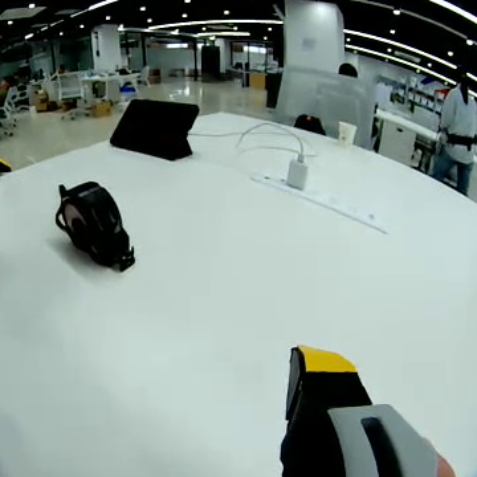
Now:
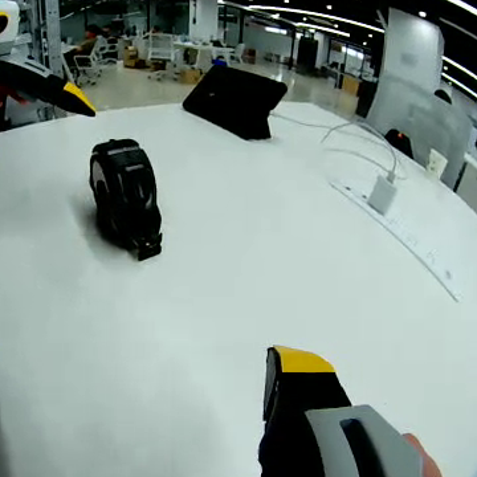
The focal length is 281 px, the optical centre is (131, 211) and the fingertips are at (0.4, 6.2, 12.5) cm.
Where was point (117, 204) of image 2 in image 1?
[95, 233]
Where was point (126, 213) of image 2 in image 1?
[103, 238]
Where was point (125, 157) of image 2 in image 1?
[93, 195]
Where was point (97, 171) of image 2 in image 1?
[71, 211]
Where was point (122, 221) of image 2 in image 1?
[101, 245]
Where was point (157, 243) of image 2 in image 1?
[131, 255]
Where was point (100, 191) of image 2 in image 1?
[76, 226]
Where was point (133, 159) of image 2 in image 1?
[99, 196]
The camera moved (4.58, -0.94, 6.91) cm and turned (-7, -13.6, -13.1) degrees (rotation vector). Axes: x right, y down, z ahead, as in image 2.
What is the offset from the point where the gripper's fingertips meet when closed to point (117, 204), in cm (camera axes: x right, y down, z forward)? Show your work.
In image 1: (95, 233)
Lens distortion: small
With the camera's turn undone = (95, 233) rotated by (7, 13.6, 13.1) degrees = (161, 198)
Shift in x = 161 - 117 = 44 px
Pixels from centre = 161 - 131 = 30 px
Depth = (focal length * move right - pixels from centre * move ahead) / shift = (281 * 4.58 - 30 * 6.91) / 44 = (1286.98 - 207.3) / 44 = 1079.68 / 44 = 24.5 cm
Right of the camera = (x - centre x) * depth / focal length = (117 - 131) * 24.5 / 281 = -1.2 cm
Down from the camera = (y - centre y) * depth / focal length = (204 - 211) * 24.5 / 281 = -0.6 cm
Offset = (right, down, depth) - fingertips = (-1.2, -0.6, 24.5) - (0.4, 6.2, 12.5) = (-1.6, -6.8, 12.0) cm
Would the fingertips close on that exact spot? no
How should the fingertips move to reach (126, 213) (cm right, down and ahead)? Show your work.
In image 1: (103, 238)
Lens distortion: small
With the camera's turn undone = (103, 238) rotated by (7, 13.6, 13.1) degrees = (168, 204)
Shift in x = 168 - 126 = 42 px
Pixels from centre = 168 - 131 = 37 px
Depth = (focal length * move right - pixels from centre * move ahead) / shift = (281 * 4.58 - 37 * 6.91) / 42 = (1286.98 - 255.67) / 42 = 1031.31 / 42 = 24.6 cm
Right of the camera = (x - centre x) * depth / focal length = (126 - 131) * 24.6 / 281 = -0.4 cm
Down from the camera = (y - centre y) * depth / focal length = (213 - 211) * 24.6 / 281 = 0.2 cm
Offset = (right, down, depth) - fingertips = (-0.4, 0.2, 24.6) - (0.4, 6.2, 12.5) = (-0.8, -6.0, 12.1) cm
Would the fingertips close on that exact spot? no
